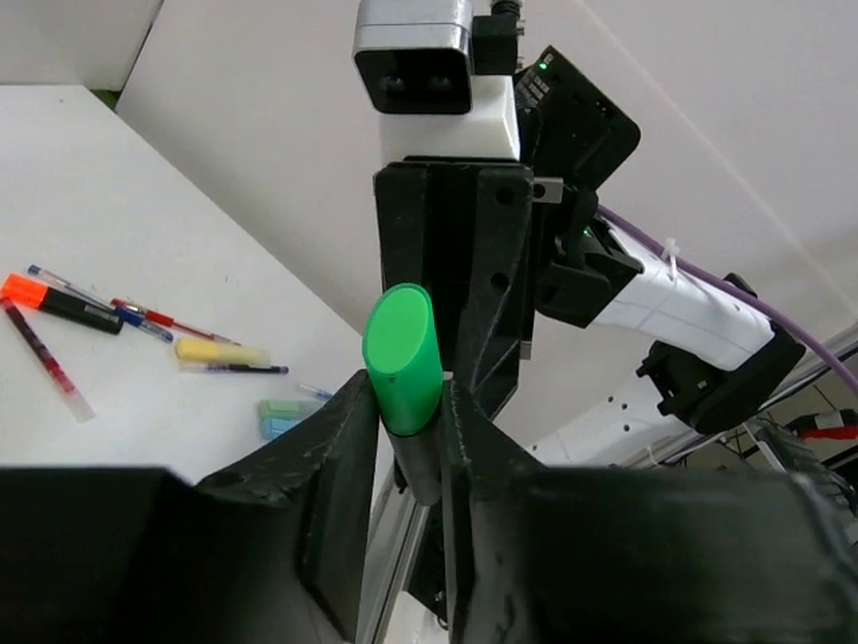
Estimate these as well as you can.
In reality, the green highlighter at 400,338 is 1.6 cm wide.
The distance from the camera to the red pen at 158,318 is 58.8 cm.
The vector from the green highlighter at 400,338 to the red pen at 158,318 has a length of 54.8 cm.
